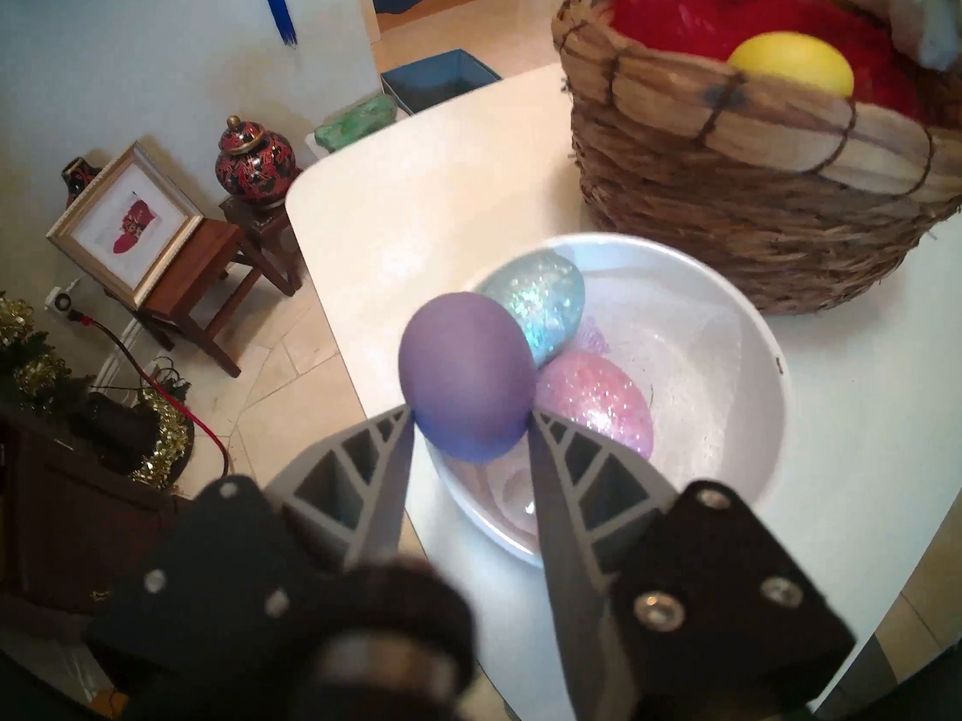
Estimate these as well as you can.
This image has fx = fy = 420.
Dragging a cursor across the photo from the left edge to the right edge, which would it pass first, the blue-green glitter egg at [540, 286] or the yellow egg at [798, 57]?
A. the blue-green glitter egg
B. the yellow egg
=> A
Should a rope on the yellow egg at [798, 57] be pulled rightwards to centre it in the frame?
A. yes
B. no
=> B
